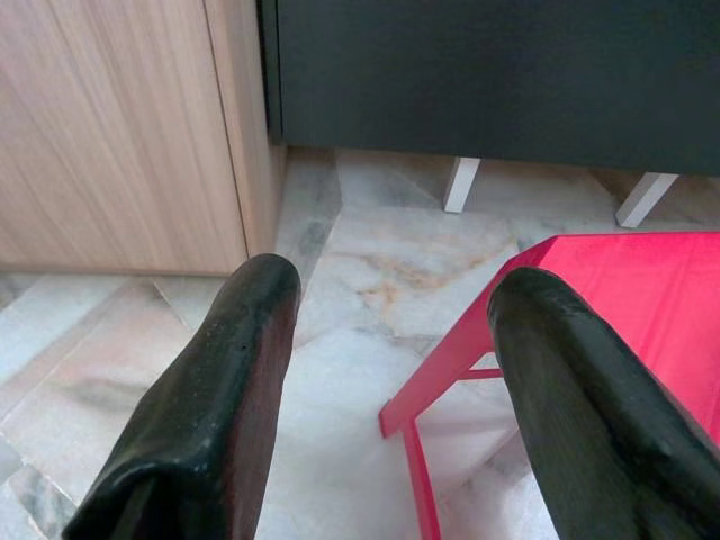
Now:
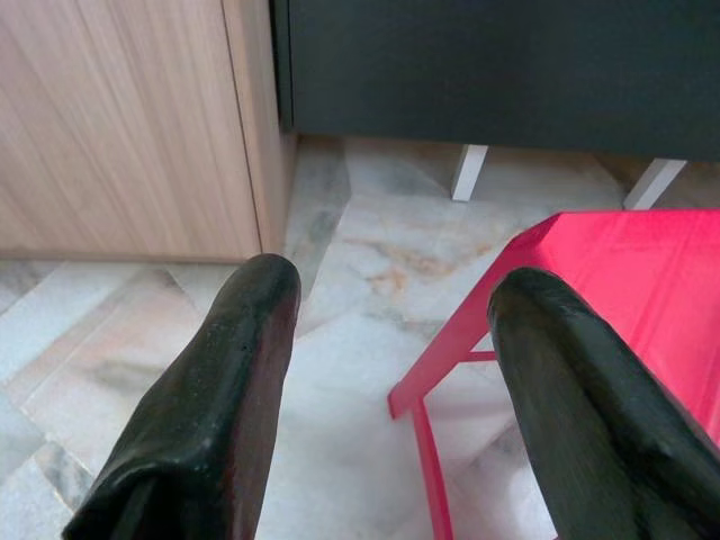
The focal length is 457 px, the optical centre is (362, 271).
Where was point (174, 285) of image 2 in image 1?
[160, 298]
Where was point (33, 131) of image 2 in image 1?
[10, 142]
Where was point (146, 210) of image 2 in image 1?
[130, 224]
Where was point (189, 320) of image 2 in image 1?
[176, 335]
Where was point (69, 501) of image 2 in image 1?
[45, 528]
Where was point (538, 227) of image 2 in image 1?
[534, 250]
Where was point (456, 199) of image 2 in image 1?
[448, 211]
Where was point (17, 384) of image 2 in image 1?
out of view
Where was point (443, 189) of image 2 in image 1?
[436, 200]
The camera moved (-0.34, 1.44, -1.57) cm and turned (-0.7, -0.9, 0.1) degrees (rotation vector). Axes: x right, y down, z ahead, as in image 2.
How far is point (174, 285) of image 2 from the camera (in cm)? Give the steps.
In image 1: (160, 298)
Lens distortion: small
Corrected for the turn = (160, 298) rotated by (0.7, 0.9, -0.1) degrees = (169, 293)
Disparity in y = 293 - 285 = 8 px, too small to triangulate
Estimated depth: about 80.7 cm
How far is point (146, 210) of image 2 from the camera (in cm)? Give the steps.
In image 1: (130, 224)
Lens distortion: small
Corrected for the turn = (130, 224) rotated by (0.7, 0.9, -0.1) degrees = (139, 219)
Disparity in y = 219 - 210 = 9 px, too small to triangulate
Estimated depth: about 65.5 cm
